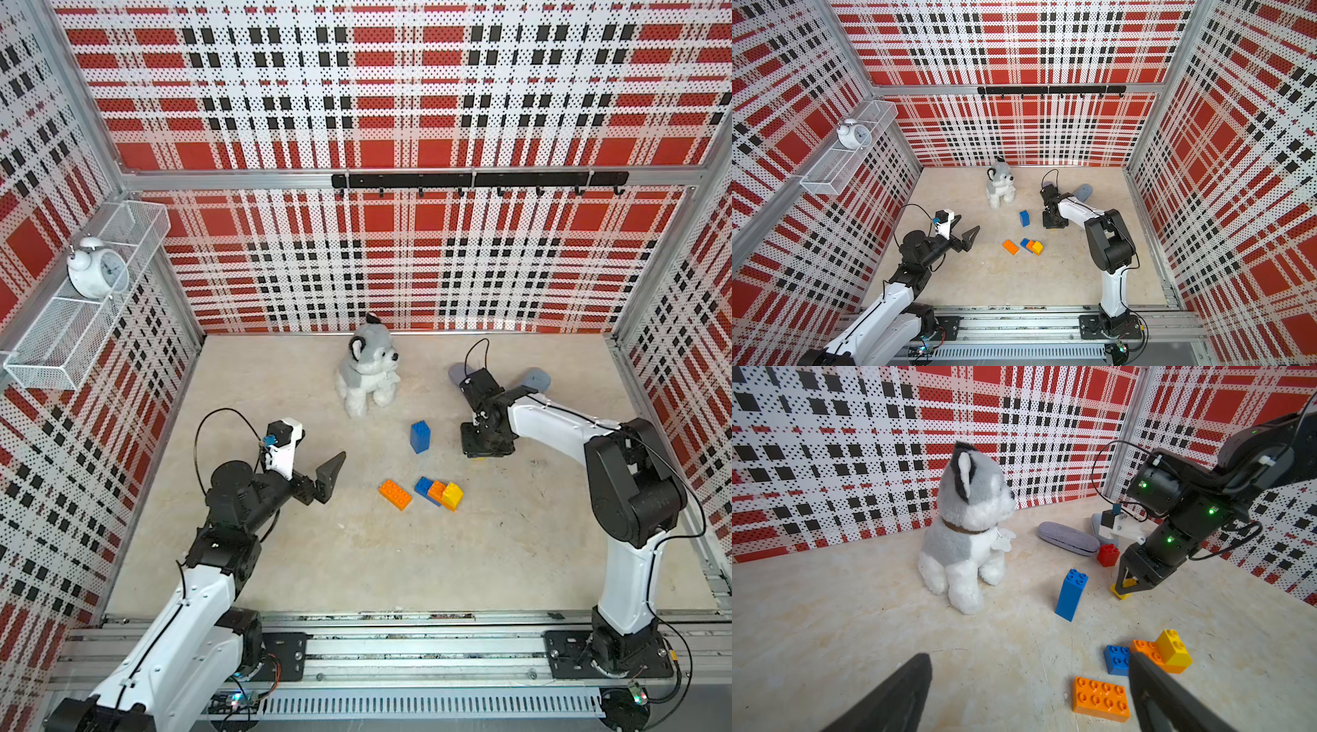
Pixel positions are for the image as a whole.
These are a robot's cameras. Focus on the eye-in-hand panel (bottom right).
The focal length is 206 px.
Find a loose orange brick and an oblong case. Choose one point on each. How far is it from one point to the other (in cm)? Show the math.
Loose orange brick: pixel (1101, 698), depth ≈ 25.2 cm
Oblong case: pixel (1067, 539), depth ≈ 49.8 cm
Difference in the image plane ≈ 19.3 cm
Depth difference = 49.8 − 25.2 = 24.6 cm
Distance = √(difference in the image plane² + depth difference²) = √(19.3² + 24.6²) = 31.3 cm
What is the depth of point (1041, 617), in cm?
35.3
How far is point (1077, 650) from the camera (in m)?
0.315
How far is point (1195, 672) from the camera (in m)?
0.312
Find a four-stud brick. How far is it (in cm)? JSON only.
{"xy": [1107, 555], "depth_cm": 46.9}
